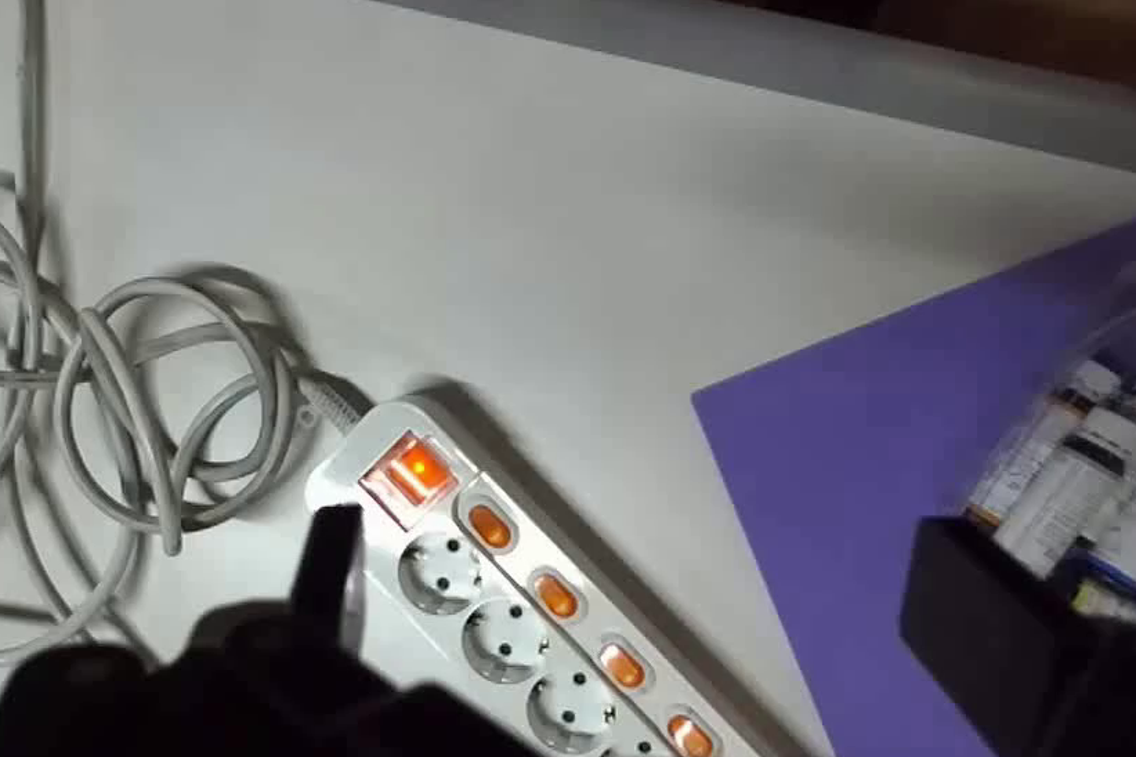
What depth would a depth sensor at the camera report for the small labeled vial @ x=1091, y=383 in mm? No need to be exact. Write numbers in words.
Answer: four hundred four millimetres
